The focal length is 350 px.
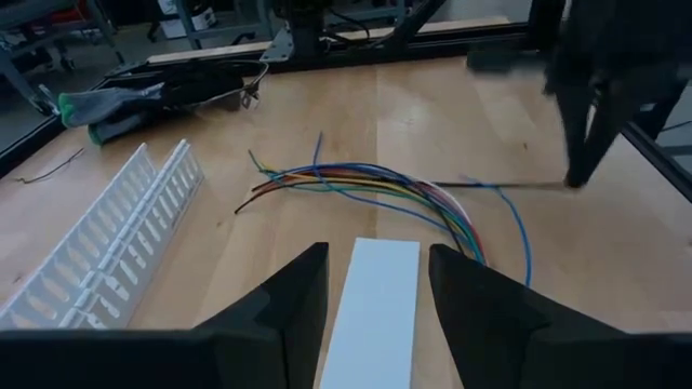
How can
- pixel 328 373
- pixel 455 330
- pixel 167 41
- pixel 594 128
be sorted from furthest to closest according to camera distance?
pixel 167 41 → pixel 594 128 → pixel 328 373 → pixel 455 330

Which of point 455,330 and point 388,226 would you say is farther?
point 388,226

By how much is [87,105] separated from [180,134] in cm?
12.1

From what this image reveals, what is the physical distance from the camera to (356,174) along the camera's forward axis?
0.350 metres

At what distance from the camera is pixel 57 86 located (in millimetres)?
2930

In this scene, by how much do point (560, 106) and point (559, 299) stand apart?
13.7 cm

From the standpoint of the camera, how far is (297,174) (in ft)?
1.191

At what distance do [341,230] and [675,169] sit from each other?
0.977 ft

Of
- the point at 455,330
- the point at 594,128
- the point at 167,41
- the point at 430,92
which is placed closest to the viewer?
the point at 455,330

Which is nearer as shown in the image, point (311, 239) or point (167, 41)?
point (311, 239)

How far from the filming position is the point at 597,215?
276 millimetres

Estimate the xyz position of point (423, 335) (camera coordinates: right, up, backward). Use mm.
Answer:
(47, -87, -219)

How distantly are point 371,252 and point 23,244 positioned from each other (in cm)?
33.6

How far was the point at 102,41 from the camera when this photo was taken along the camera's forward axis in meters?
3.802

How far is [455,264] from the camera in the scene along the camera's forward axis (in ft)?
0.291

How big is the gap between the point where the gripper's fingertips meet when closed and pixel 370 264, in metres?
0.151

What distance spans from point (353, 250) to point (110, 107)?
0.390m

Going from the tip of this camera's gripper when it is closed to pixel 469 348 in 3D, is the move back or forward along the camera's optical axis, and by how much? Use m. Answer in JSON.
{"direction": "back", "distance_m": 0.031}

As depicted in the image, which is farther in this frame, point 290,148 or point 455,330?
point 290,148

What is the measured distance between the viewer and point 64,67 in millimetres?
3328

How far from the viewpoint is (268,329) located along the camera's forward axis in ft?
0.188

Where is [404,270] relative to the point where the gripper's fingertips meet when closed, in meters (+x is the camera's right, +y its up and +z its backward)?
(0.030, -0.033, -0.139)

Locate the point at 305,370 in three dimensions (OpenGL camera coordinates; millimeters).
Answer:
(-9, -37, -75)

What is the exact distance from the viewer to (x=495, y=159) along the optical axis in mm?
345

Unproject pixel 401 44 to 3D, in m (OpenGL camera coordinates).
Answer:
(0.083, 0.238, -0.543)

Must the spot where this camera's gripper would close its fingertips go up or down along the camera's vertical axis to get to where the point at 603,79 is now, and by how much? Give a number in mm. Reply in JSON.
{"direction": "up", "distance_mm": 99}

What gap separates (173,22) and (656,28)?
4.245 meters
